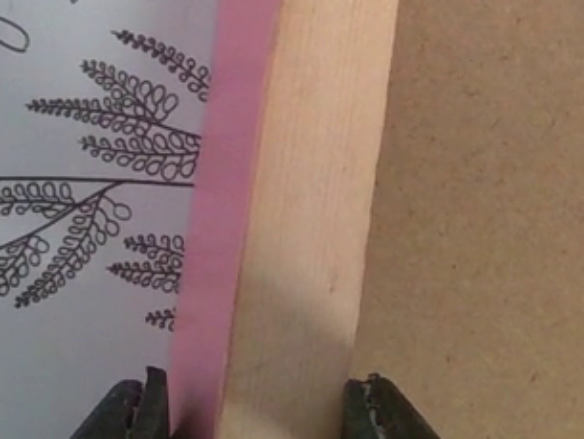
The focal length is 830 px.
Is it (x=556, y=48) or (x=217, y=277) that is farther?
(x=556, y=48)

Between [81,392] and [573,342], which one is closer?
[81,392]

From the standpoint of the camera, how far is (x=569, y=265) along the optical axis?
0.400 feet

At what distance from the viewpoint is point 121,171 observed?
0.102 m

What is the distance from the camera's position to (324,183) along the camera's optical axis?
0.090m

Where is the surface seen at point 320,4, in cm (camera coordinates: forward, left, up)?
(8.9, -0.3, 2.3)

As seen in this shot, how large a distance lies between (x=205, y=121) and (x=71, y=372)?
0.035 m

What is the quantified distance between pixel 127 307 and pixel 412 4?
0.054 meters

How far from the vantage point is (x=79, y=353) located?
0.102 metres

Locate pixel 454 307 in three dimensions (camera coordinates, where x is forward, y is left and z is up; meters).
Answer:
(0.115, -0.022, -0.012)

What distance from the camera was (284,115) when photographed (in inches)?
3.47

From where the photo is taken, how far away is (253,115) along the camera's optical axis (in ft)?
0.291

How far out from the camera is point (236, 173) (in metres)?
0.092

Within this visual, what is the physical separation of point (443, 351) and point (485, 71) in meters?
0.038

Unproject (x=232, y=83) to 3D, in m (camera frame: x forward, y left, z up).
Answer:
(0.096, 0.007, 0.016)

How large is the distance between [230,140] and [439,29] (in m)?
0.035

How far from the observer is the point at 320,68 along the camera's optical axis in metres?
0.089

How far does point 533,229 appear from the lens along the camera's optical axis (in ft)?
0.390

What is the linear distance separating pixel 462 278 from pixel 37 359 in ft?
0.184

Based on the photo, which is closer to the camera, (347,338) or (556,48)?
(347,338)

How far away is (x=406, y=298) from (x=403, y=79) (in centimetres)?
2.9
